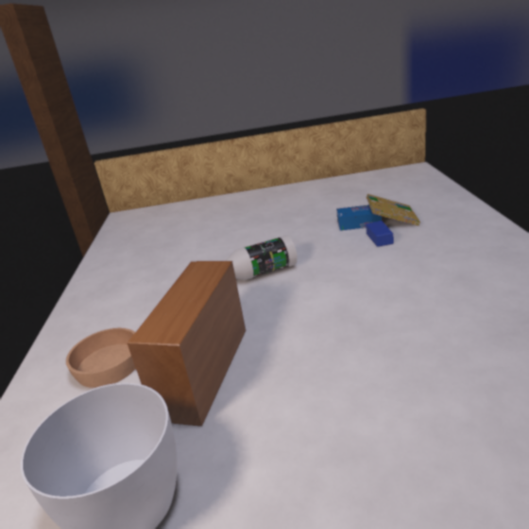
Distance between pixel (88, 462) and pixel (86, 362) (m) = 0.211
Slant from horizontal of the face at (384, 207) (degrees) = 22
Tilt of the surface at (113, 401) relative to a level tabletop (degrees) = 88
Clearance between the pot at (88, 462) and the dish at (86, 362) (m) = 0.126
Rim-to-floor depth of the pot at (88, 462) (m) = 0.095
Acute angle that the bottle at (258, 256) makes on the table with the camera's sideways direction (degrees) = 21
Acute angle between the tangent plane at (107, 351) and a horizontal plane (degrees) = 1
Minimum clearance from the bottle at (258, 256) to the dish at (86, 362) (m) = 0.181
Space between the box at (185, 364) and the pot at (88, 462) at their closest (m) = 0.036
